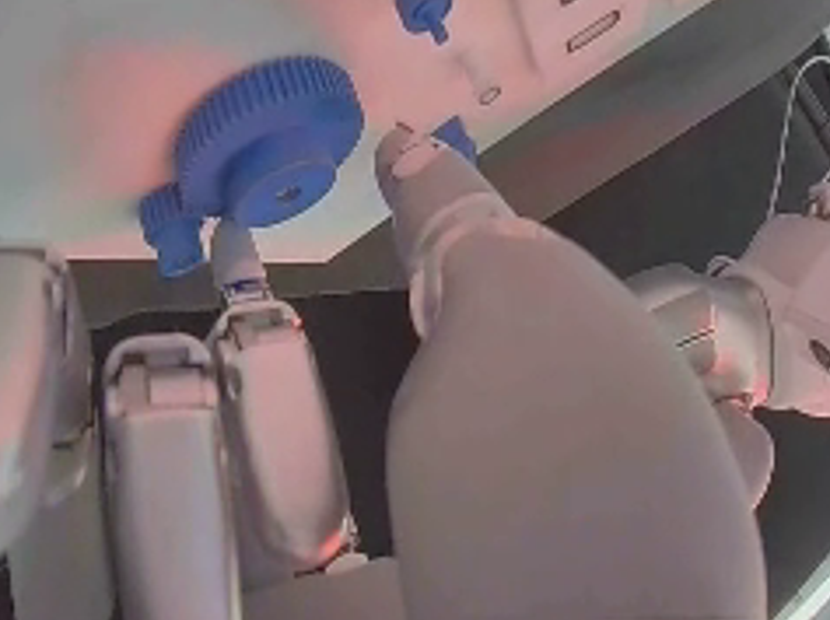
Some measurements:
true width of the blue gear at column 264, row 148 ... 5.7 cm
the blue gear at column 264, row 148 depth ... 12.6 cm
